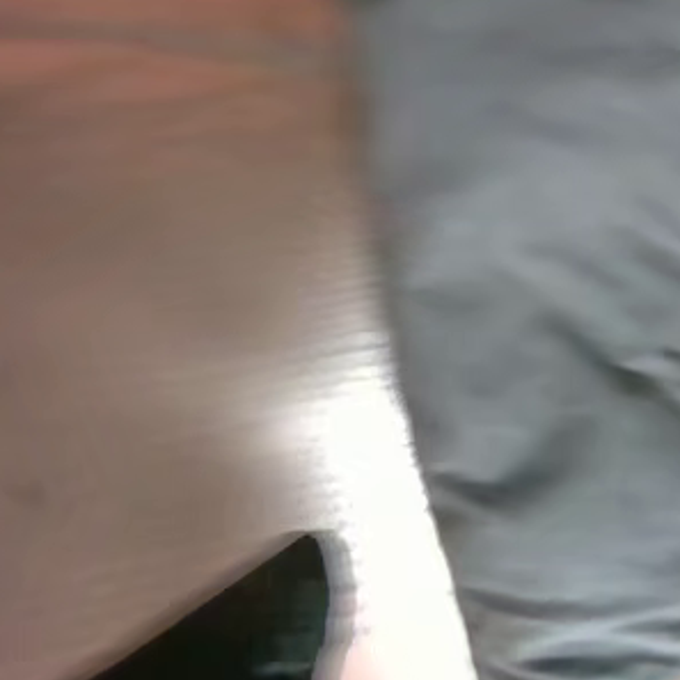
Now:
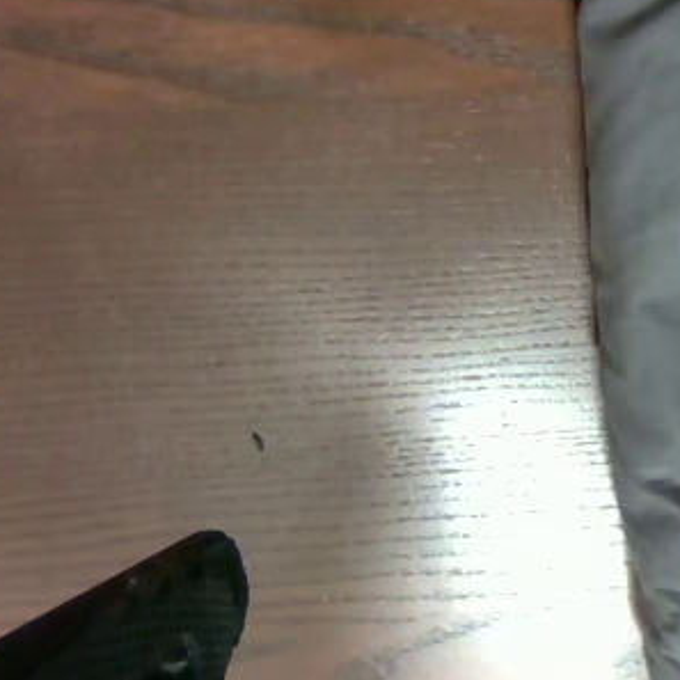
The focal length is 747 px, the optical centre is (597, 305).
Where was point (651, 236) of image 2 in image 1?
[421, 221]
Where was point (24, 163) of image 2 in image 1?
out of view
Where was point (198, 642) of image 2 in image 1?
on the gripper
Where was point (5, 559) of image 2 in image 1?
out of view
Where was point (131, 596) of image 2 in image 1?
on the gripper
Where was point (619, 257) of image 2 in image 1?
[387, 243]
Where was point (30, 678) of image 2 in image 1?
on the gripper
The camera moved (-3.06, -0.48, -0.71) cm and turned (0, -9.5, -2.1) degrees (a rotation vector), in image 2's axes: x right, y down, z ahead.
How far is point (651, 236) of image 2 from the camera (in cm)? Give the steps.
In image 1: (421, 221)
Lens distortion: small
With the camera's turn undone = (421, 221) rotated by (0, 9.5, 2.1) degrees = (551, 219)
Shift in x = 551 - 651 = -100 px
Pixels from centre = 551 - 597 = -46 px
Depth = (focal length * move right - pixels from centre * move ahead) / shift = (747 * (-3.06) - (-46) * (-0.71)) / (-100) = (-2285.82 - 32.66) / (-100) = -2318.48 / (-100) = 23.2 cm
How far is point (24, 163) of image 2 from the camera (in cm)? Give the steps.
In image 1: out of view, so can't triangulate
Estimated depth ~ 19.3 cm
